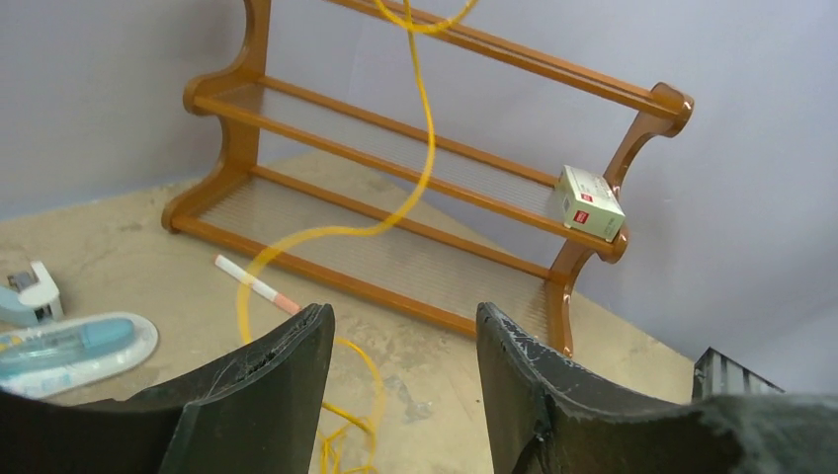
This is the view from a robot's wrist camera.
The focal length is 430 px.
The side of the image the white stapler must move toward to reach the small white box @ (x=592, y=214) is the right.
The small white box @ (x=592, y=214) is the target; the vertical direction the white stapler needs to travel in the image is up.
